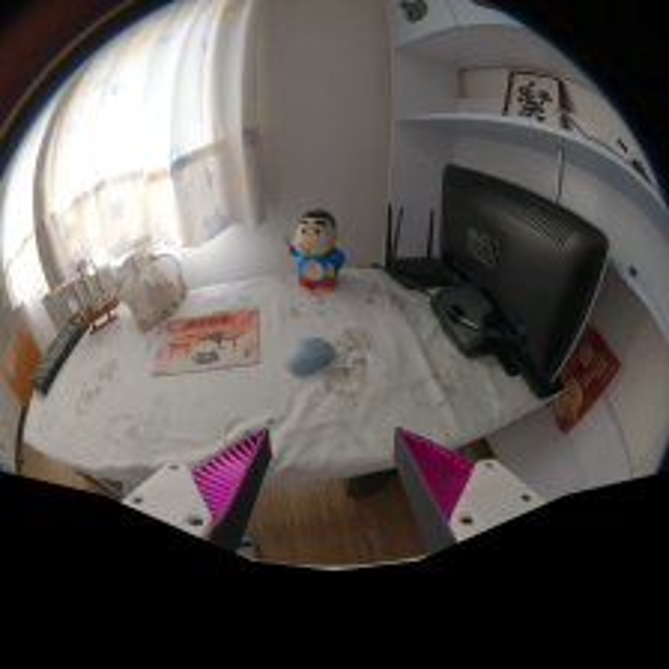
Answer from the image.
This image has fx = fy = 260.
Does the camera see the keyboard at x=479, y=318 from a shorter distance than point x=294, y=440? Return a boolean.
False
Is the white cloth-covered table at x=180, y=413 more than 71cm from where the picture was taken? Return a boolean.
False
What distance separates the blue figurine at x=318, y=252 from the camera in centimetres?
About 62.5cm
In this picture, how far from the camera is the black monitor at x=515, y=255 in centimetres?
About 38.4cm
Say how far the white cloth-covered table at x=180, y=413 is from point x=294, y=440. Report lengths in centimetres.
About 22.2cm
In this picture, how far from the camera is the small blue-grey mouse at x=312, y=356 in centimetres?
About 49.2cm
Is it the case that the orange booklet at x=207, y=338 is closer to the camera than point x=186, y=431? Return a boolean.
False
